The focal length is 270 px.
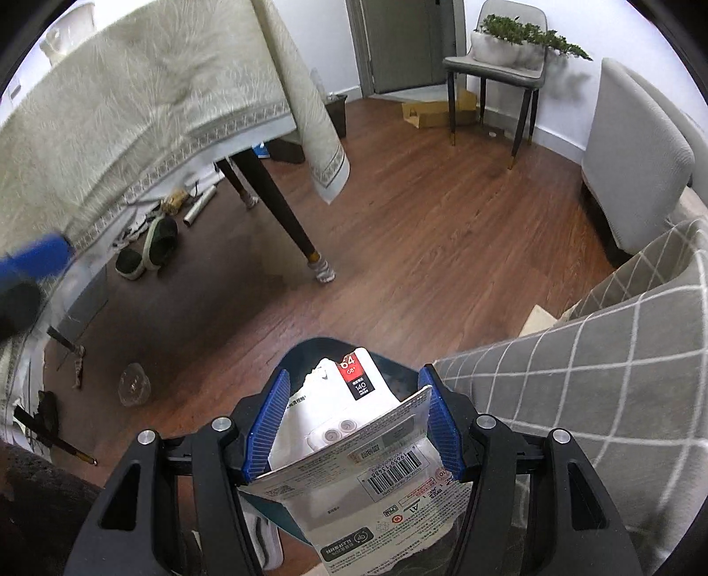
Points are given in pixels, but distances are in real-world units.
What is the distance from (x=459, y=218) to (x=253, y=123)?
68.8cm

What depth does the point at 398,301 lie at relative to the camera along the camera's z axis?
2.178ft

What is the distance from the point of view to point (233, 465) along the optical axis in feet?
0.198

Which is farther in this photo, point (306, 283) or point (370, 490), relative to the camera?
point (306, 283)

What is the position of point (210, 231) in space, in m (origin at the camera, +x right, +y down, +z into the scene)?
(-0.571, -0.268, 0.960)

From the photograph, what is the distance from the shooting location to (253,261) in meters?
0.817

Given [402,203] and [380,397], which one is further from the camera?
[402,203]

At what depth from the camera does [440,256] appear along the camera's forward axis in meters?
0.719

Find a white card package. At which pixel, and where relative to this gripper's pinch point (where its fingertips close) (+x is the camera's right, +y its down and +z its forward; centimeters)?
[355,447], offset (0.0, 1.9, -3.8)

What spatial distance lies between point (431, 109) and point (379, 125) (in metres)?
0.313

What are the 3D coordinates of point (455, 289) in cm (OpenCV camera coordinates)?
(25.9, -2.4, 65.5)

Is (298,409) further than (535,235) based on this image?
No

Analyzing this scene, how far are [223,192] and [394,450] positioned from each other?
134.5 centimetres

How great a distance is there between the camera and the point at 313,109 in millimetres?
320

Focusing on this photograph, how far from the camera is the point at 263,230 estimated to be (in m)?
0.896

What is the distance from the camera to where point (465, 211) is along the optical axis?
80.5 centimetres

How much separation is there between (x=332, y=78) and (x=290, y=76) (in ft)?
5.670

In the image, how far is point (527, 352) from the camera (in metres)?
0.156
